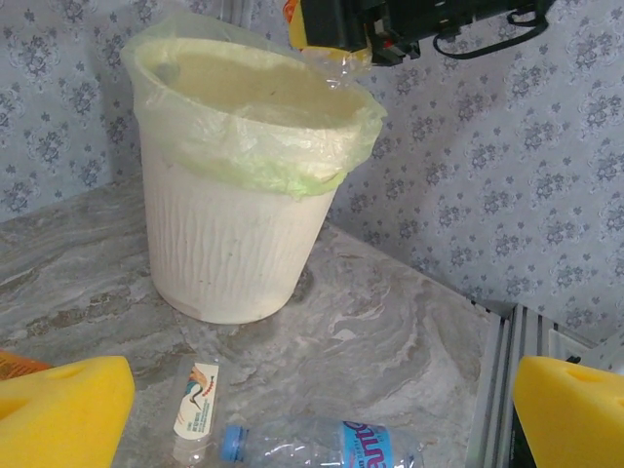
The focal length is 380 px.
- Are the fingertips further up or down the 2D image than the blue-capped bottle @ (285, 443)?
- The fingertips are further up in the 2D image.
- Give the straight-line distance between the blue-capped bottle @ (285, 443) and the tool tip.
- It measures 329 mm.
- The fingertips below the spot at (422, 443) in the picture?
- No.
